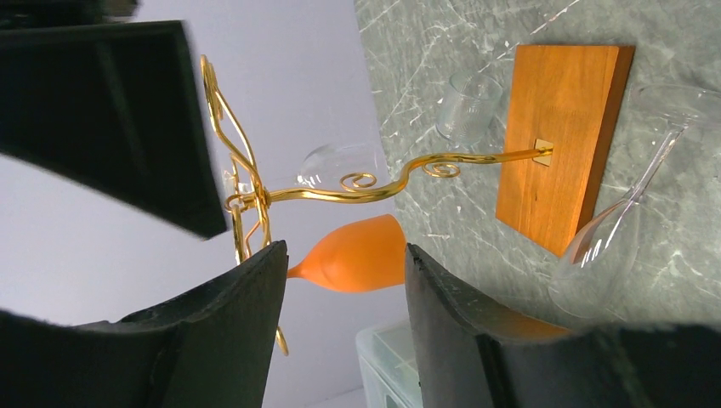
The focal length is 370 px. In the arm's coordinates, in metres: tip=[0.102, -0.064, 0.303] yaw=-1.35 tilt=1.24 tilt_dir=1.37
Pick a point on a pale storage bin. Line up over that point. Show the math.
Pale storage bin: at (386, 353)
Where the gripper would land: right of the picture
Gap right in the picture ≈ -0.166 m
Gap up in the picture ≈ -0.291 m
Picture right, in the arm's axes = (cos(yaw), sin(yaw)) = (cos(-1.35), sin(-1.35)) = (0.219, -0.976)
Picture up, in the arm's axes = (-sin(yaw), cos(yaw)) = (0.976, 0.219)
Move = gap right · picture right + gap up · picture up = -0.166 · (0.219, -0.976) + (-0.291) · (0.976, 0.219) = (-0.320, 0.098) m
New position = tip + move = (0.102, -0.064) + (-0.320, 0.098) = (-0.218, 0.034) m
Distance to move = √((-0.320)² + 0.098²) = 0.335 m
Lined up to begin with (within 0.02 m)? 0.335 ≥ 0.02, so no
